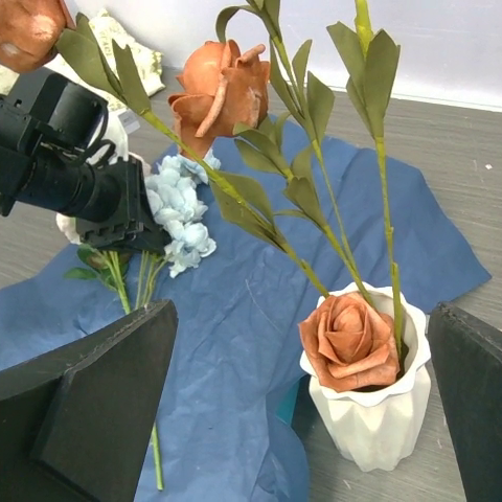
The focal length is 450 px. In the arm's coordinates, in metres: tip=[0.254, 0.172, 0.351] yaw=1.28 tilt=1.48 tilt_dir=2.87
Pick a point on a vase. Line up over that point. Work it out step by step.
Vase: pixel (372, 420)
Spot straight below the gripper: (339, 419)
Error right in the image ≈ 0.019 m
Error up in the image ≈ -0.002 m
Image right, in the arm's axes = (cos(yaw), sin(yaw)) = (cos(1.28), sin(1.28)) = (0.287, 0.958)
Image up, in the arm's axes = (-sin(yaw), cos(yaw)) = (-0.958, 0.287)
Move = error right × image right + error up × image up = 0.019 × (0.287, 0.958) + (-0.002) × (-0.958, 0.287) = (0.007, 0.018) m
New position = tip + move = (0.254, 0.172) + (0.007, 0.018) = (0.261, 0.190) m
Length of the move = √(0.007² + 0.018²) = 0.019 m
Lined up before moving (within 0.02 m)? 0.019 < 0.02, so yes
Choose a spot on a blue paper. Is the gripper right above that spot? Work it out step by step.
Blue paper: pixel (233, 457)
Spot straight below the gripper: (339, 419)
Error right in the image ≈ -0.124 m
Error up in the image ≈ 0.019 m (measured in the arm's xy plane; from this camera angle, the point appears below the landing spot)
Image right, in the arm's axes = (cos(yaw), sin(yaw)) = (cos(1.28), sin(1.28)) = (0.287, 0.958)
Image up, in the arm's axes = (-sin(yaw), cos(yaw)) = (-0.958, 0.287)
Move = error right × image right + error up × image up = -0.124 × (0.287, 0.958) + 0.019 × (-0.958, 0.287) = (-0.054, -0.113) m
New position = tip + move = (0.254, 0.172) + (-0.054, -0.113) = (0.200, 0.059) m
Length of the move = √((-0.054)² + (-0.113)²) = 0.125 m
Lined up (within 0.02 m)? 0.125 ≥ 0.02, so no
